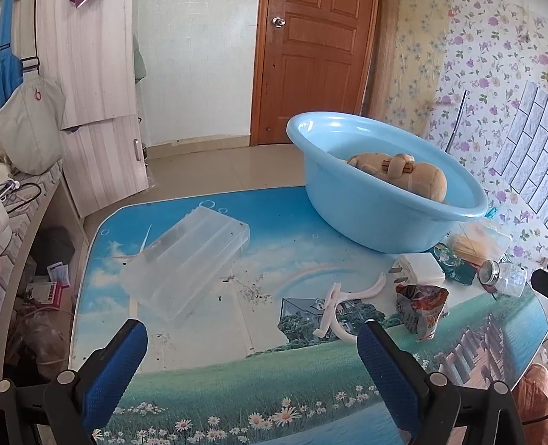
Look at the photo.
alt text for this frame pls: Gripper facing a landscape-printed tabletop with a blue basin and assorted small items.
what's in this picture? A robot gripper's view of a table with a scenic printed top, holding a big plastic basin, a clear plastic container, a white curved plastic piece and some small items, with a door and floral wallpaper behind.
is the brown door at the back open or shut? It looks shut.
Depth to the point located at <330, 308>, please. I need it in cm. Format: JSON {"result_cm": 18.9}
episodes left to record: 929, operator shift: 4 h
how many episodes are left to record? There are 929 episodes left to record.
